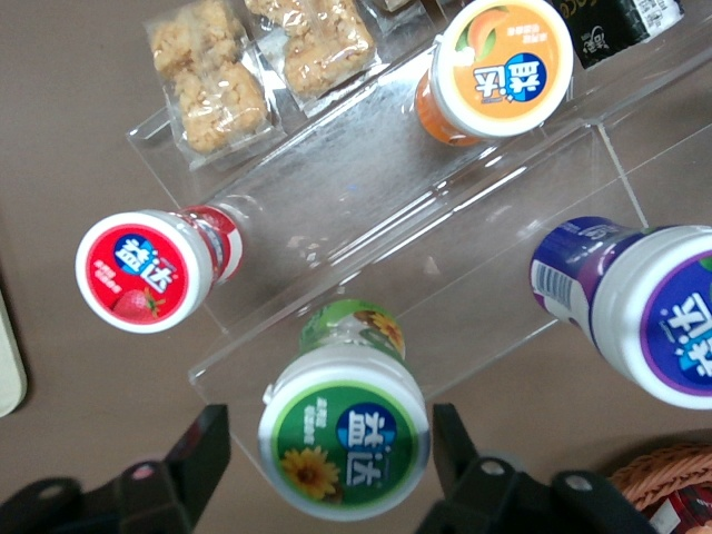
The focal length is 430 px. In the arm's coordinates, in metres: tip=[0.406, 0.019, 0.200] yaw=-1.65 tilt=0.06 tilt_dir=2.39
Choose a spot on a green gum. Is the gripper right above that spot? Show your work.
Green gum: pixel (346, 442)
Spot straight below the gripper: (334, 414)
Offset right in the picture: about 0.006 m
Offset up in the picture: about 0.003 m
Picture right, in the arm's axes = (cos(yaw), sin(yaw)) = (cos(-1.65), sin(-1.65)) = (-0.079, -0.997)
Picture up, in the arm's axes = (-sin(yaw), cos(yaw)) = (0.997, -0.079)
Move = offset right * picture right + offset up * picture up = 0.006 * (-0.079, -0.997) + 0.003 * (0.997, -0.079) = (0.003, -0.006) m
Goal = tip + move = (0.406, 0.019) + (0.003, -0.006) = (0.409, 0.013) m
Length of the move = sqrt(0.003^2 + (-0.006)^2) = 0.007 m
Lined up (within 0.02 m)? 0.007 < 0.02, so yes
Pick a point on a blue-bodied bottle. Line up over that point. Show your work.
Blue-bodied bottle: pixel (641, 306)
Spot straight below the gripper: (334, 414)
Offset right in the picture: about 0.094 m
Offset up in the picture: about 0.045 m
Picture right, in the arm's axes = (cos(yaw), sin(yaw)) = (cos(-1.65), sin(-1.65)) = (-0.079, -0.997)
Picture up, in the arm's axes = (-sin(yaw), cos(yaw)) = (0.997, -0.079)
Move = offset right * picture right + offset up * picture up = 0.094 * (-0.079, -0.997) + 0.045 * (0.997, -0.079) = (0.037, -0.097) m
Goal = tip + move = (0.406, 0.019) + (0.037, -0.097) = (0.443, -0.078) m
Length of the move = sqrt(0.037^2 + (-0.097)^2) = 0.104 m
Lined up before moving (within 0.02 m)? 0.104 >= 0.02, so no
